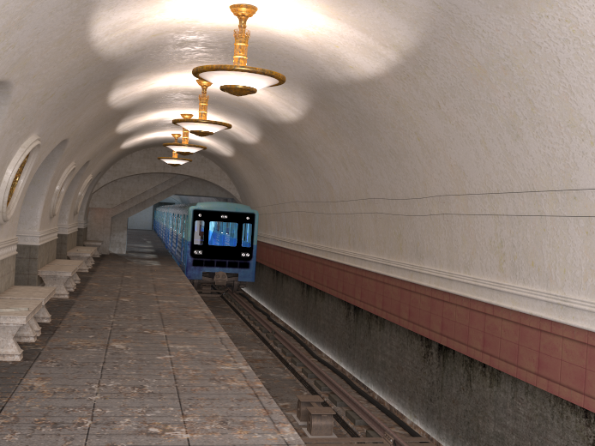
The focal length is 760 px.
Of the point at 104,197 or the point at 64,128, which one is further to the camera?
the point at 104,197

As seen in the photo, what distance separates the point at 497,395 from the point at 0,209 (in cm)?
635

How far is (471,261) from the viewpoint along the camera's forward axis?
29.0ft

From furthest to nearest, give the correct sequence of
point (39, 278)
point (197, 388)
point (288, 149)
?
point (288, 149), point (39, 278), point (197, 388)

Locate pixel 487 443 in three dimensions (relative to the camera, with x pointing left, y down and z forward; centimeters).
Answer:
(-212, 247, 844)

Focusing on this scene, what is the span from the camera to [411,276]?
10.7 meters

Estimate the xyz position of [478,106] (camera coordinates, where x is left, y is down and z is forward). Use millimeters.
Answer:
(-1791, -1147, 7457)

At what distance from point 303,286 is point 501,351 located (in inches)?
404

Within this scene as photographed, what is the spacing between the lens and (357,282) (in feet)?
43.9

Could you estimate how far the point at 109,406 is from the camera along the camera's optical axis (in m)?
6.81

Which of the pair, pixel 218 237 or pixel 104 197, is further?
pixel 104 197

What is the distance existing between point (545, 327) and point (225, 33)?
5.20 m

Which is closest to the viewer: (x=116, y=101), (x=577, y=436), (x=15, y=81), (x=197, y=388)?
(x=577, y=436)

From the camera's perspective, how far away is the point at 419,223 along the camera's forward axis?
34.1 ft

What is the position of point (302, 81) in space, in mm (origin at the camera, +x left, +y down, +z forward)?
(-70, -2050, 11053)

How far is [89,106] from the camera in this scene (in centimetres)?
1185

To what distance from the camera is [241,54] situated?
26.8 ft

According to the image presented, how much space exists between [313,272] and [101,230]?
44.9 ft

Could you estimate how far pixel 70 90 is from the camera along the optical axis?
9.69 meters

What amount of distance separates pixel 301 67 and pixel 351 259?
4560 millimetres

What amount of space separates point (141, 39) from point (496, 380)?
5659 mm

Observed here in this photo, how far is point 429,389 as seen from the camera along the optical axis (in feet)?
33.4
